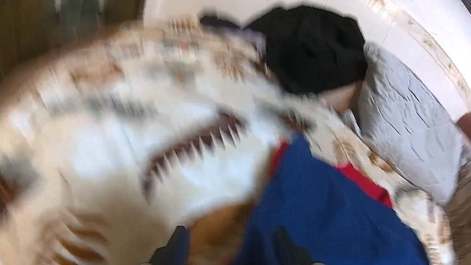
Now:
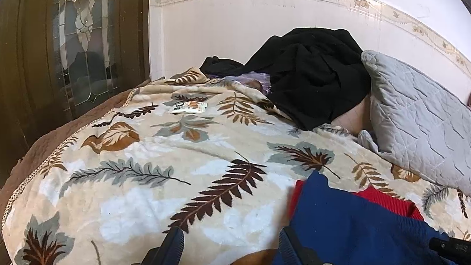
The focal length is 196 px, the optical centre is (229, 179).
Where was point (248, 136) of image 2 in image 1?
[235, 89]
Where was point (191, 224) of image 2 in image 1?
[171, 166]
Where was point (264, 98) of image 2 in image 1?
[257, 56]
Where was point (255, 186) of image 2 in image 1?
[238, 138]
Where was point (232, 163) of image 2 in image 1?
[218, 110]
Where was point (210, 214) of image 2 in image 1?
[191, 159]
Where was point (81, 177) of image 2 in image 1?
[57, 108]
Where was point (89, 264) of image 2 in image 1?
[58, 204]
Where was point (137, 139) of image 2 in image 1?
[122, 72]
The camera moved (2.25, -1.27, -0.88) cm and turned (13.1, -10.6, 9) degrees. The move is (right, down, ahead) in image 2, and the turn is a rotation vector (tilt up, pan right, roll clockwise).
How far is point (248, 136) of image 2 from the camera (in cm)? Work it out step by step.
Match in image 1: (235, 89)
Lens distortion: too large to triangulate
Estimated depth: about 40.7 cm
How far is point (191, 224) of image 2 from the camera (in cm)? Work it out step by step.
Match in image 1: (171, 166)
Lens distortion: small
Without the rotation = (171, 166) rotated by (-13.1, 10.6, -9) degrees = (210, 217)
Parallax in x = 210 - 191 = 19 px
Pixels from centre = 210 - 229 = -19 px
Depth = (focal length * move right - pixels from centre * move ahead) / parallax = (196 * 2.25 - (-19) * (-0.88)) / 19 = (441 - 16.72) / 19 = 424.28 / 19 = 22.3 cm
